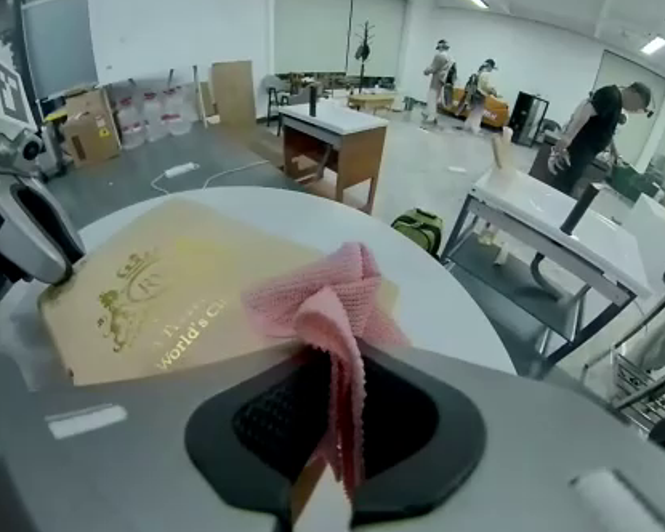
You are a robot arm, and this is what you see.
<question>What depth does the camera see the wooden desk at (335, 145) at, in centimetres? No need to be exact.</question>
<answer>118</answer>
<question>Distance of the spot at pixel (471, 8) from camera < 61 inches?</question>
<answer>nope</answer>
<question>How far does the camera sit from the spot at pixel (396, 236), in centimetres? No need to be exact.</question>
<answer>26</answer>
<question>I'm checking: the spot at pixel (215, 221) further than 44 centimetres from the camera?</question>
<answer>nope</answer>
